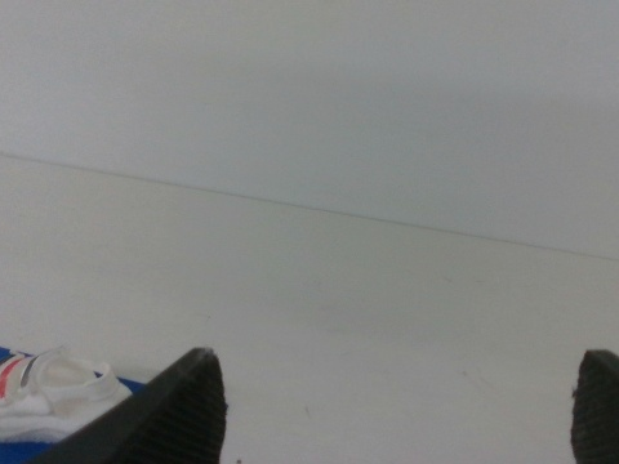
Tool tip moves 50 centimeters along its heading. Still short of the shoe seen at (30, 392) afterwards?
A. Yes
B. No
B. No
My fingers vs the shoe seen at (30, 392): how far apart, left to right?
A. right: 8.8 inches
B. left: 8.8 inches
B. left: 8.8 inches
